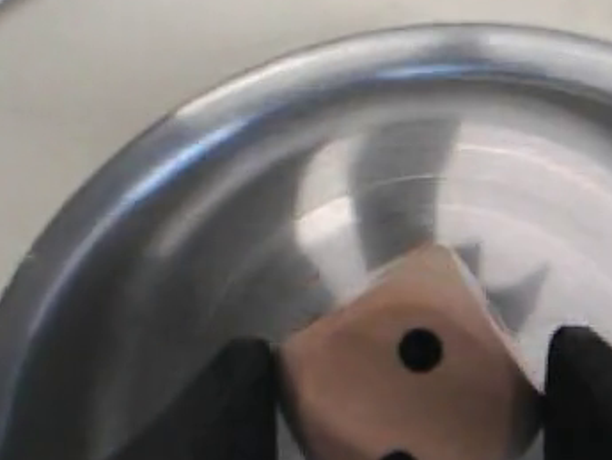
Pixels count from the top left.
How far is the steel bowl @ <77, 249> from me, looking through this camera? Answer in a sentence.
I'd say 0.156 m.
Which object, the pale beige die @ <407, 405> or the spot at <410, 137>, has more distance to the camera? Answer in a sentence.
That's the spot at <410, 137>.
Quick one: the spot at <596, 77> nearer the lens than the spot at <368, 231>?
Yep.
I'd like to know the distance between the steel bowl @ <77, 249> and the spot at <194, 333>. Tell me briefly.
0.043 m or so.
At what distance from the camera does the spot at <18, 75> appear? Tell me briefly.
0.192 m, roughly.
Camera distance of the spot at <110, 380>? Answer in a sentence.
It's about 0.184 m away.
